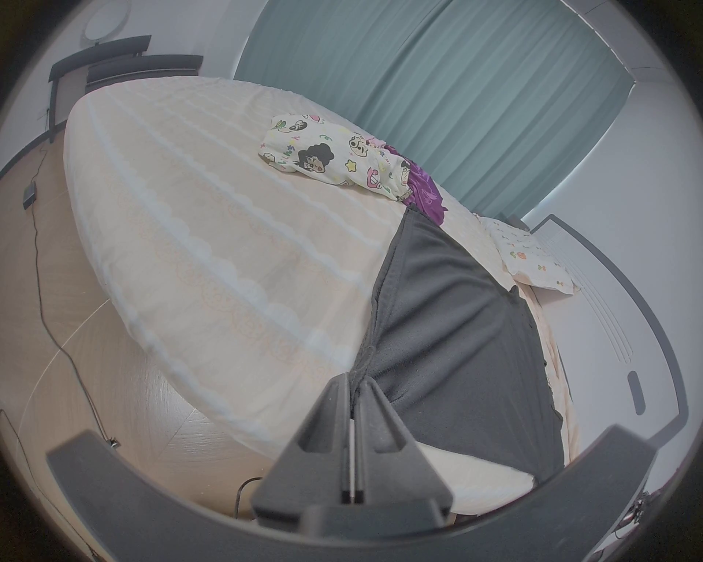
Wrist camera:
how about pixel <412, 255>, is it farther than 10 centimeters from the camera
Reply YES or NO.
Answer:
YES
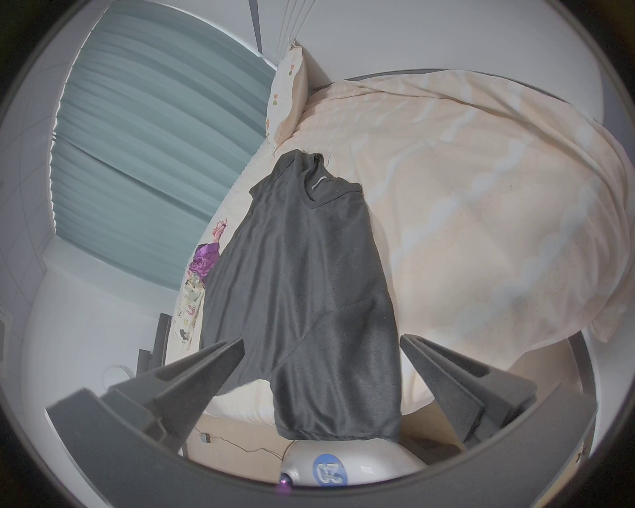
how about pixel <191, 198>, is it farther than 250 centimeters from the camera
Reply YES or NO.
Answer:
NO
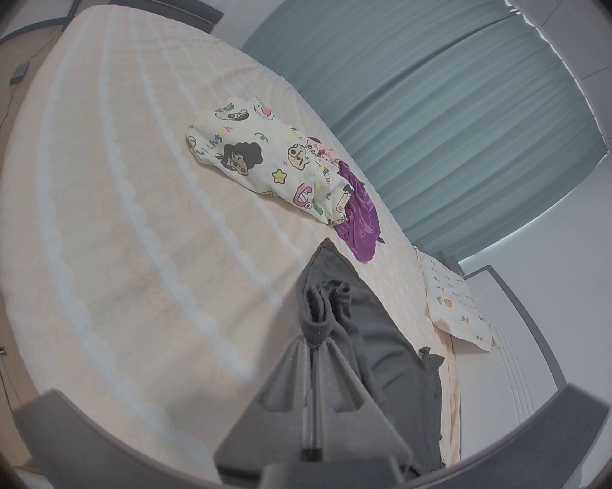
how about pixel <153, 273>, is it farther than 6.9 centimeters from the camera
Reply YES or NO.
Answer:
YES
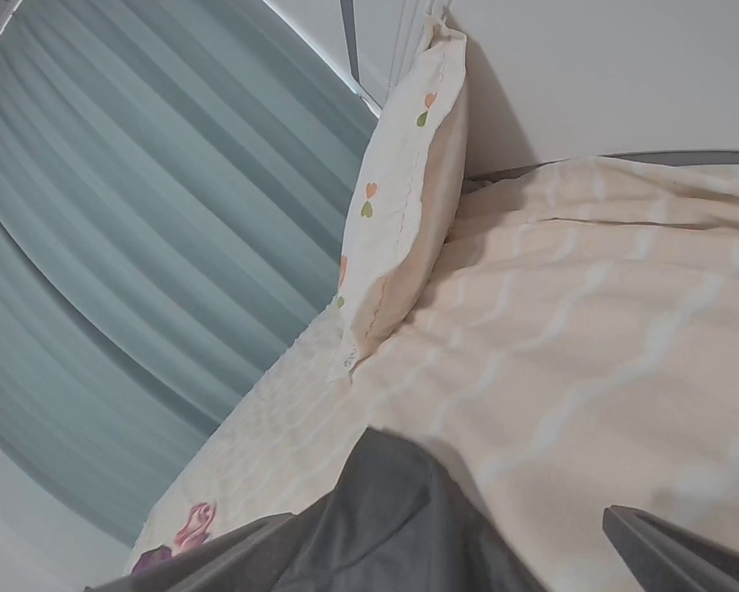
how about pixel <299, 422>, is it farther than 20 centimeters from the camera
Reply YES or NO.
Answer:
YES
